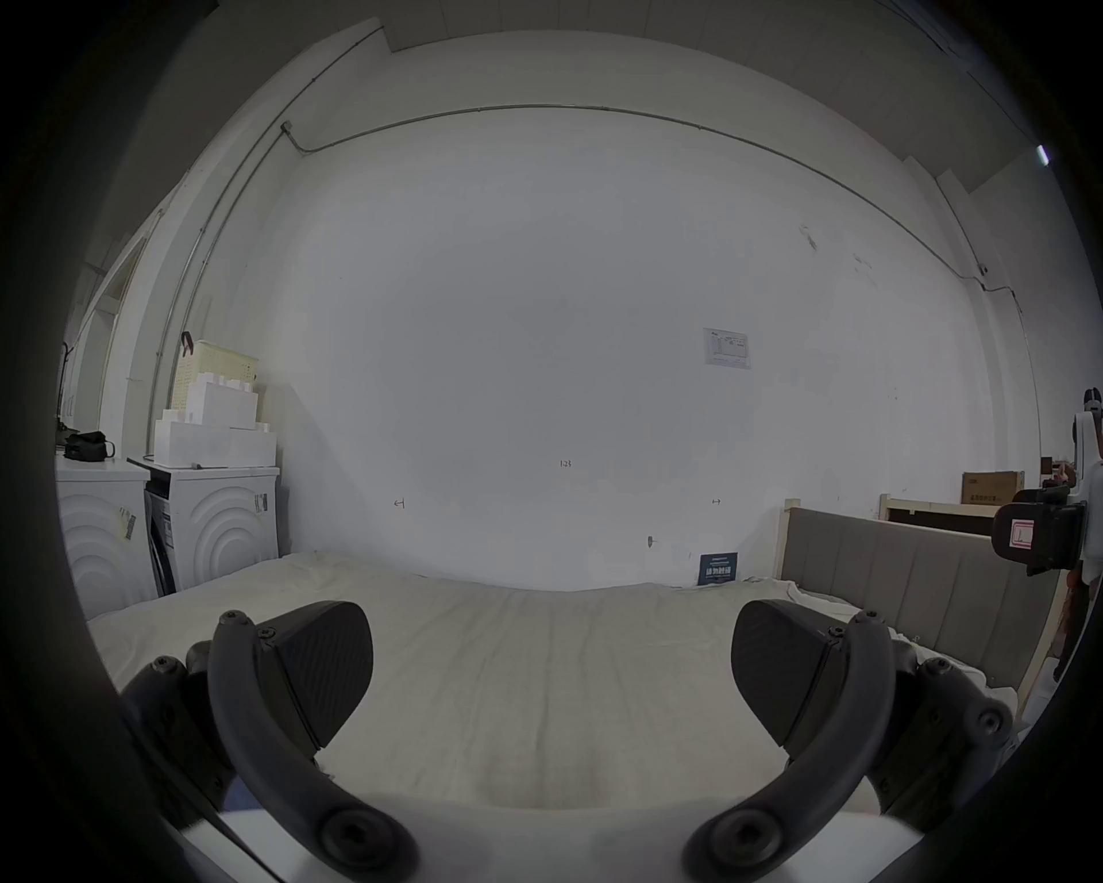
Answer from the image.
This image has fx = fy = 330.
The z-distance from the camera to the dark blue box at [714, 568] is 45.8 inches.
